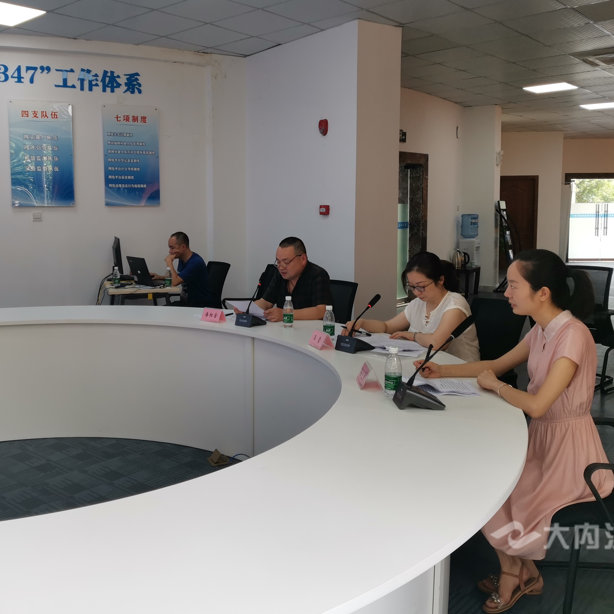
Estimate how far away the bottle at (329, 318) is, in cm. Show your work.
Edge pixels: (329, 305), (329, 335)
Real size across the line of sight ≈ 15.7 cm
Size in the image = 335 − 305 = 30 px
Focal length ≈ 690 px
Distance from the camera = focal length × real size / size in the image = 690 × 15.7 / 30 = 361.1 cm
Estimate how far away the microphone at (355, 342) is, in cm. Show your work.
Edge pixels: (381, 296), (334, 346)
Real size across the line of sight ≈ 34.1 cm
Size in the image = √((381 − 334)² + (346 − 296)²) = 69 px
Distance from the camera = focal length × real size / size in the image = 690 × 34.1 / 69 = 341.0 cm
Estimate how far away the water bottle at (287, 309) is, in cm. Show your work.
Edge pixels: (288, 295), (288, 327)
Real size across the line of sight ≈ 19.0 cm
Size in the image = 327 − 295 = 32 px
Distance from the camera = focal length × real size / size in the image = 690 × 19.0 / 32 = 409.7 cm
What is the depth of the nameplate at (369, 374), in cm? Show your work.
Edge pixels: (364, 361), (379, 391)
Real size across the line of sight ≈ 12.6 cm
Size in the image = √((379 − 364)² + (391 − 361)²) = 34 px
Distance from the camera = focal length × real size / size in the image = 690 × 12.6 / 34 = 255.7 cm
